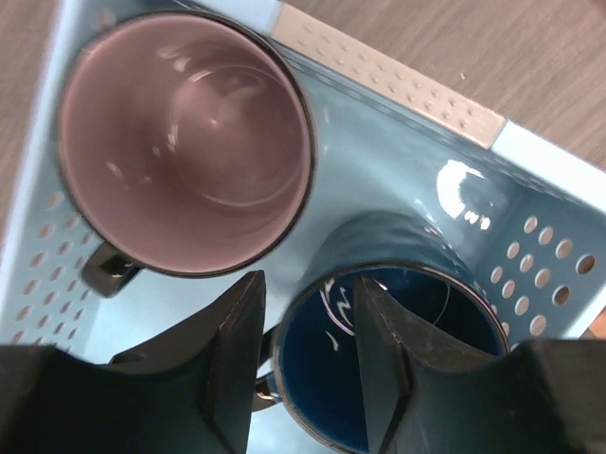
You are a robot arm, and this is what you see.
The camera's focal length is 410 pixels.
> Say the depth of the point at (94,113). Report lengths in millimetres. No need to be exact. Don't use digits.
one hundred forty-one millimetres
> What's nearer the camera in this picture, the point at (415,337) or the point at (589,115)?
the point at (415,337)
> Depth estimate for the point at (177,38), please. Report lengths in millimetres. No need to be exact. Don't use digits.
one hundred thirty-five millimetres
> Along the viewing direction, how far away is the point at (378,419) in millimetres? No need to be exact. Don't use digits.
eighty-eight millimetres
